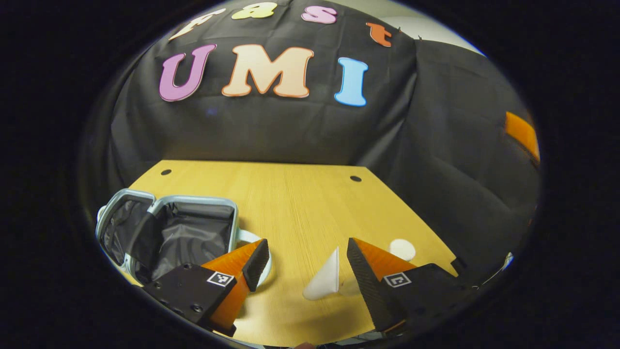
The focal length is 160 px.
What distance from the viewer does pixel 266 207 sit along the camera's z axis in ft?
1.369

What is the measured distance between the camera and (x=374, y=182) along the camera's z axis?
0.648 m

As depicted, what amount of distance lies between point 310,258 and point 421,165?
0.766 metres

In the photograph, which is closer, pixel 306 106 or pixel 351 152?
pixel 306 106

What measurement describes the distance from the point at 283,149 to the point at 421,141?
697mm

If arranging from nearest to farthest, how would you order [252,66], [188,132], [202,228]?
[202,228], [252,66], [188,132]

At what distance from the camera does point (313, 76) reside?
0.505 meters

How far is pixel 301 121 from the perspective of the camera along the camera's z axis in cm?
61.3

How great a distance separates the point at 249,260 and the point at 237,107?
611mm

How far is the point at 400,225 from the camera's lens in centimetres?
40.8

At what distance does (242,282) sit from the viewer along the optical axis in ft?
0.224

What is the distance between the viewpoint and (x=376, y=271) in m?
0.077

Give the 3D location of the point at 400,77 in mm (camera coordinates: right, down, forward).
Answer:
(484, -601, 545)

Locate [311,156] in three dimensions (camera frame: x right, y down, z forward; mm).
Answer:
(9, -117, 735)

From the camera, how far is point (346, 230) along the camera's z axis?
1.225ft

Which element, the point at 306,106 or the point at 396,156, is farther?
the point at 396,156

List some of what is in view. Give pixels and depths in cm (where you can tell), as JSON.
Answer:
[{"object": "yellow wood-grain table", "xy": [290, 203], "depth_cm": 45.0}, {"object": "pale-blue-rimmed suitcase", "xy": [169, 228]}]

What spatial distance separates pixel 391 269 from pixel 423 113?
34.11 inches
